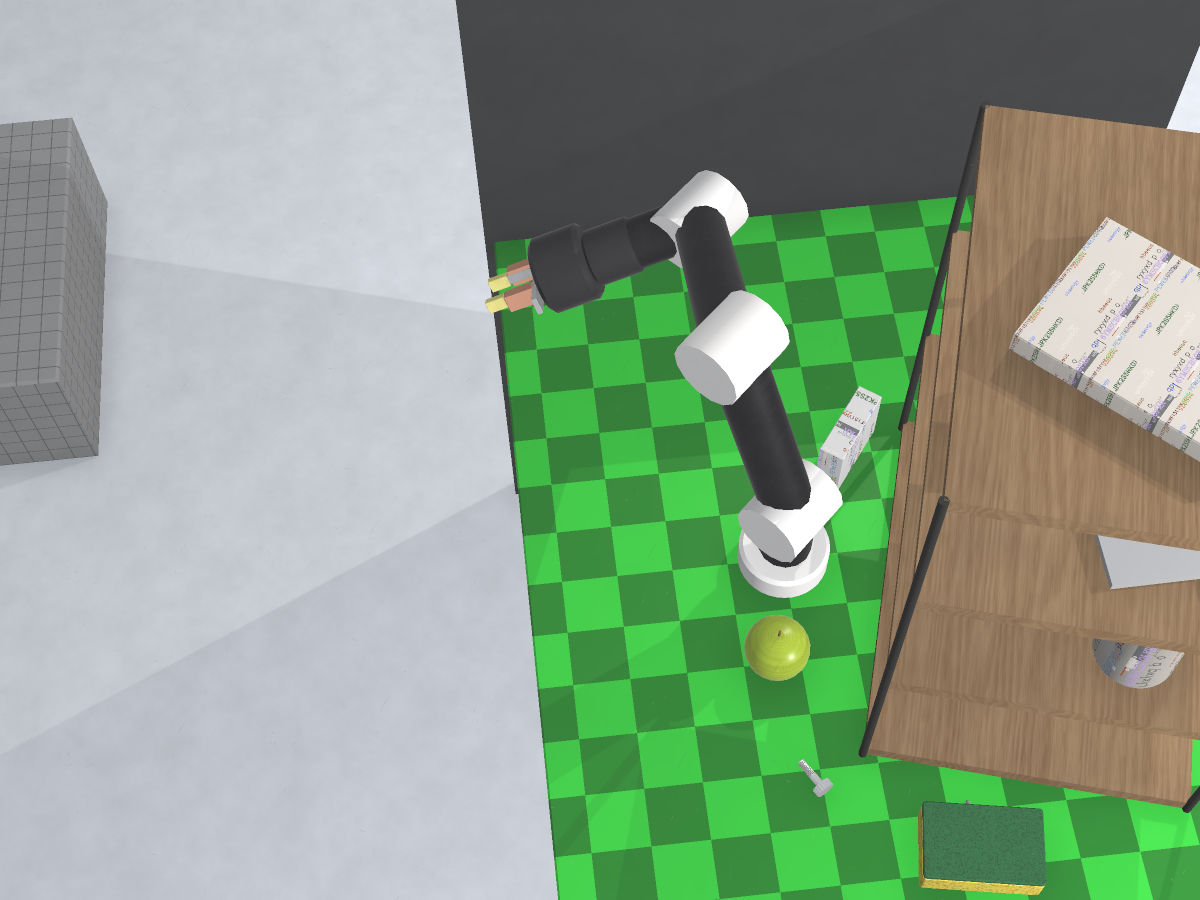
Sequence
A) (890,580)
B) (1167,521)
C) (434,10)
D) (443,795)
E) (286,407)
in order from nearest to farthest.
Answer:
(1167,521)
(890,580)
(443,795)
(286,407)
(434,10)

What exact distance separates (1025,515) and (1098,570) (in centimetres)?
19.6

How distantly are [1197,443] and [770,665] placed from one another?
571mm

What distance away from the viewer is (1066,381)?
1335 mm

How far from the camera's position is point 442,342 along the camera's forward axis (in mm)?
2731

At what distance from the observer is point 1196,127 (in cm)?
291.5

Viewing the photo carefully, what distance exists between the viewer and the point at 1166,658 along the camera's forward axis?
1.515 metres

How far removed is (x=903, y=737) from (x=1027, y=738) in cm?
12.1

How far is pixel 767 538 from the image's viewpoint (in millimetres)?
1747

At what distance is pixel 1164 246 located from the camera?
4.584 ft

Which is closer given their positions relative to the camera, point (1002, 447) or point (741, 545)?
point (1002, 447)

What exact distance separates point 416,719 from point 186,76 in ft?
4.065

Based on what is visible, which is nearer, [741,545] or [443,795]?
[741,545]

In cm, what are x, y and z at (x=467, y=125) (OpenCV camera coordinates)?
(-21.9, -53.7, 294.2)

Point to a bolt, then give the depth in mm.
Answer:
(819, 783), 1714 mm

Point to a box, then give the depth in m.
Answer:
[849, 435], 1.843 m

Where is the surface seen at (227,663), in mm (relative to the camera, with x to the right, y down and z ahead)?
(-518, 297, 2472)

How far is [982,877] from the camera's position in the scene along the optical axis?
1.649 meters

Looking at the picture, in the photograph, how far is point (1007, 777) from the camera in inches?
68.15
